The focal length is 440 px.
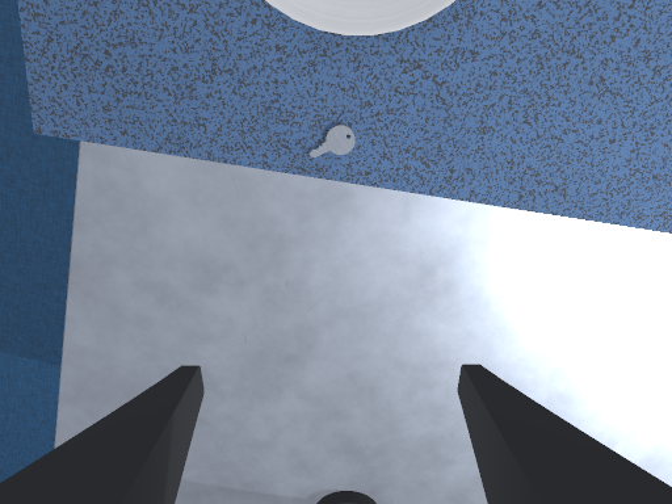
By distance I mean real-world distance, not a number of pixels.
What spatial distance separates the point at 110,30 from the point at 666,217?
52.7 centimetres

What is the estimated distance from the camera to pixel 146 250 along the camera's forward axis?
442mm

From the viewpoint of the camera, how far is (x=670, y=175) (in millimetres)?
408

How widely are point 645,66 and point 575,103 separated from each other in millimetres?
59

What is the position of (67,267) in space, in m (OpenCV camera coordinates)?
(-0.801, 0.045, 1.317)

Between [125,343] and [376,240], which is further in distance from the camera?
[125,343]

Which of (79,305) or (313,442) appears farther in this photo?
(313,442)

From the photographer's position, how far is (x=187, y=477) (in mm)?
576

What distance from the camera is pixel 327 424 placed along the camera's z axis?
537 mm

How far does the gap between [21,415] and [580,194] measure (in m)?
1.873

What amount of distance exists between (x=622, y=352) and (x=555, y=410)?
10.2cm

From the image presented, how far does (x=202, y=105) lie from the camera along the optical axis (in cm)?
38.4

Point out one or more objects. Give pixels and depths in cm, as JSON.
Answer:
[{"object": "key", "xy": [336, 142], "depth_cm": 39.3}]

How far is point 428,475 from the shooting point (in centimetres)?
57.3

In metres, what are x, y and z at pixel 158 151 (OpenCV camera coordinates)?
(-0.162, -0.091, 0.401)

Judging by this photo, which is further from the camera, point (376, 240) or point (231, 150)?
point (376, 240)

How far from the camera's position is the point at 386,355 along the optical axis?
494mm

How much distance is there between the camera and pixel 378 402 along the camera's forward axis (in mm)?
522
